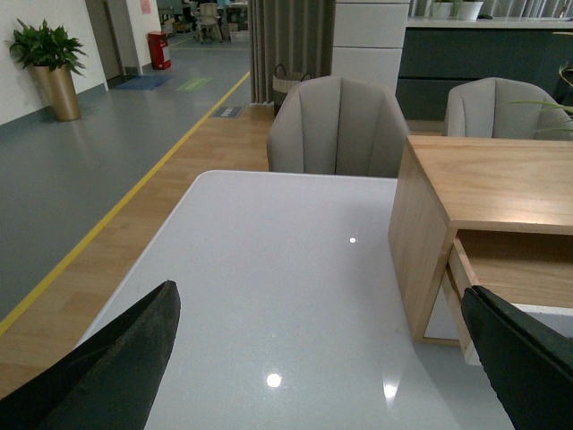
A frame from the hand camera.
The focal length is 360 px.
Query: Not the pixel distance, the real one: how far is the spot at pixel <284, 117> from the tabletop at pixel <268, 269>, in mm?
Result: Around 504 millimeters.
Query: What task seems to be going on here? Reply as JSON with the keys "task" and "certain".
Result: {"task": "possibly opening or closing a drawer", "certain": false}
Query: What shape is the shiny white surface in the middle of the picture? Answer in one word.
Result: Rectangular
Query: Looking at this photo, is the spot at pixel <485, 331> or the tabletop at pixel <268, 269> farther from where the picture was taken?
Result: The tabletop at pixel <268, 269>.
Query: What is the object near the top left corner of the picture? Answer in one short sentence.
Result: It is a green plant in a tall pot.
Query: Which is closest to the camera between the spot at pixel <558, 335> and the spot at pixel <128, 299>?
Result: The spot at pixel <558, 335>.
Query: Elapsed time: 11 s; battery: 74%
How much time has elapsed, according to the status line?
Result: 11 seconds
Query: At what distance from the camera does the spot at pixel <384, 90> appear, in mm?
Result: Around 993 millimeters.
